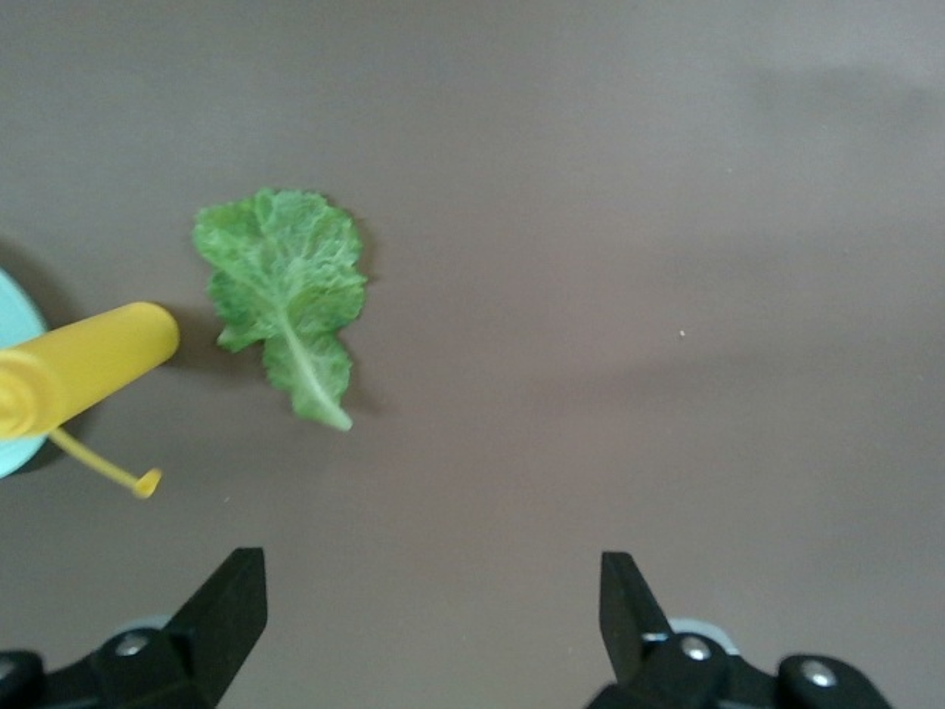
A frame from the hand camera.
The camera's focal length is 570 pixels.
A curtain drawn across the picture starting from the left side would cover which first, the yellow bottle at <61, 372> or the green lettuce leaf?
The yellow bottle.

Tallying items from right to left across the image, does the yellow bottle at <61, 372> get tallied before the green lettuce leaf?
No.

If this photo were flipped upside down, would the yellow bottle at <61, 372> appear above the green lettuce leaf?
Yes.

A graduated filter darkens the photo progressively toward its bottom edge. Which of the green lettuce leaf or the yellow bottle at <61, 372> gets darkened more?
The yellow bottle.

